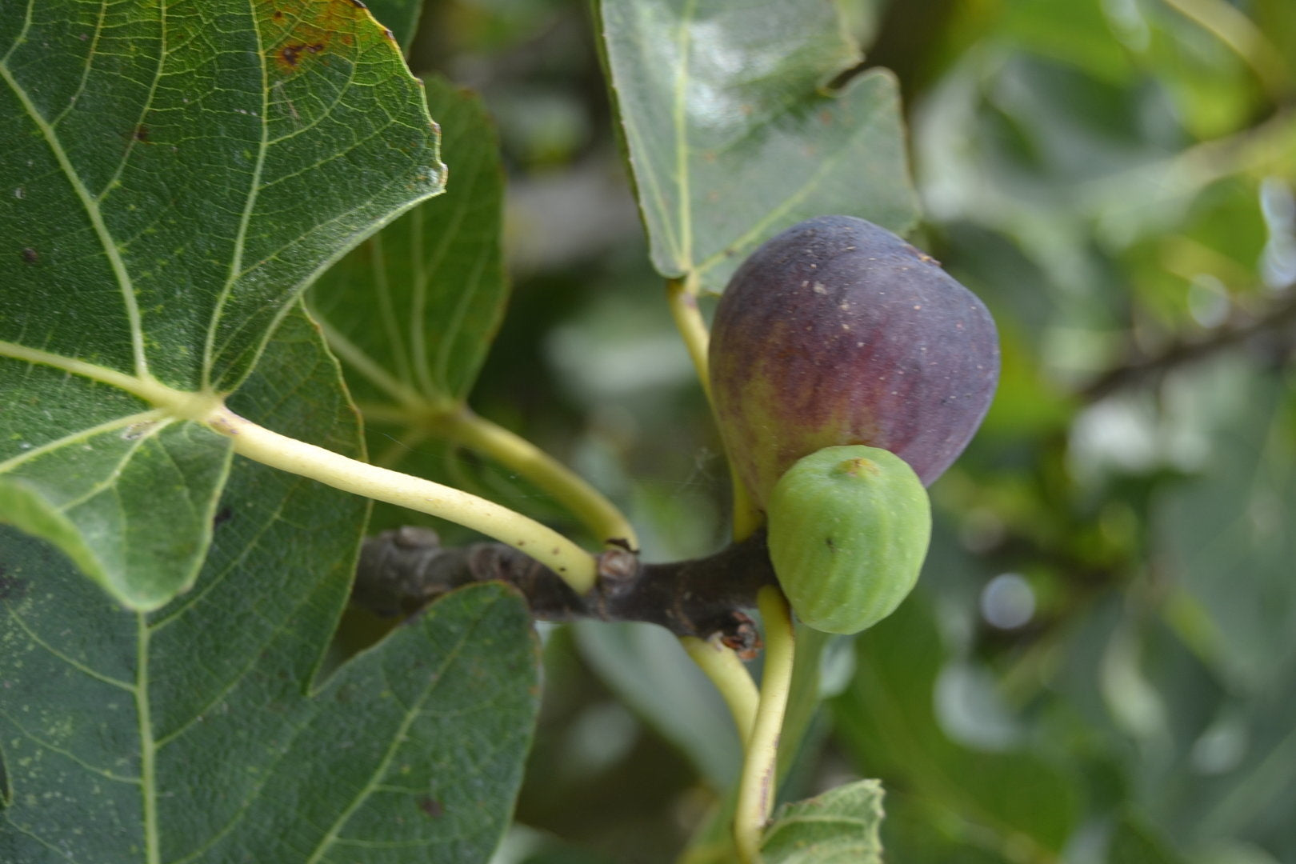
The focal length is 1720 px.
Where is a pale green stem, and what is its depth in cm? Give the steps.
Location: (407, 495)
Edges: (205, 418), (594, 565)
Span in pixels = sqrt((594 - 205)**2 + (565 - 418)**2) = 416 px
Physical span ~ 6.3 cm
Distance = focal length * physical span / span in pixels = 1720 * 6.3 / 416 = 26.0 cm
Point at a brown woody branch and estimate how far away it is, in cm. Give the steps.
Location: (550, 596)
Edges: (359, 569), (771, 581)
Span in pixels = sqrt((771 - 359)**2 + (581 - 569)**2) = 412 px
Physical span ~ 7.0 cm
Distance = focal length * physical span / span in pixels = 1720 * 7.0 / 412 = 29.2 cm
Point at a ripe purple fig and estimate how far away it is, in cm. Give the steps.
Location: (848, 351)
Edges: (710, 354), (998, 349)
Span in pixels = sqrt((998 - 710)**2 + (354 - 349)**2) = 288 px
Physical span ~ 4.5 cm
Distance = focal length * physical span / span in pixels = 1720 * 4.5 / 288 = 26.9 cm
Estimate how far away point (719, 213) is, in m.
0.333
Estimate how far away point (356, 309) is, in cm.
34.9
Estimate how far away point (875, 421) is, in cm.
26.4
